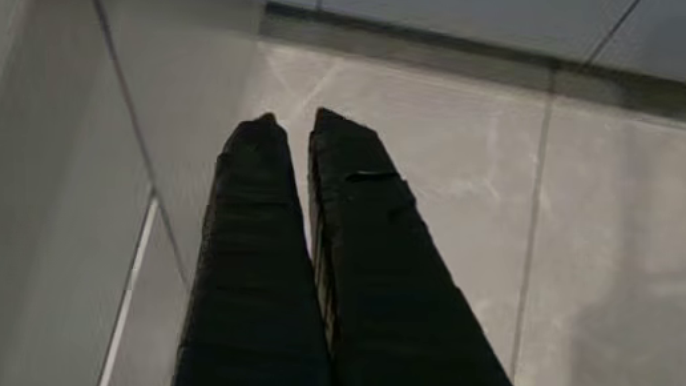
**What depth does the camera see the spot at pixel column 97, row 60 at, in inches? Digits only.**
13.5

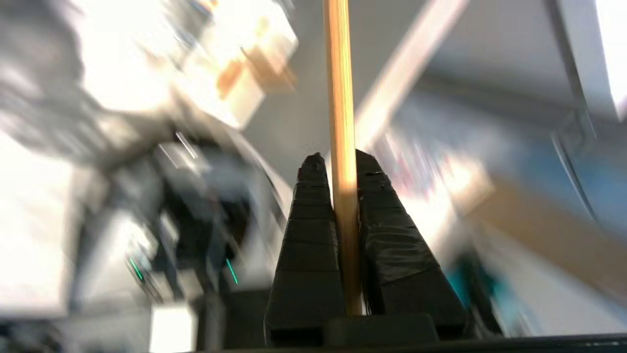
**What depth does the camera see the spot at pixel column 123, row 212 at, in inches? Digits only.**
30.4

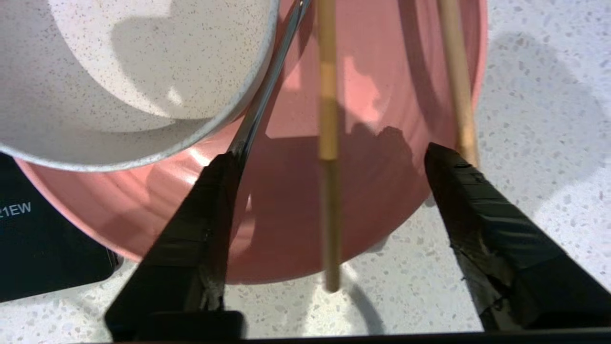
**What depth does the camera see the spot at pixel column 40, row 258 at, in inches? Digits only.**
6.0

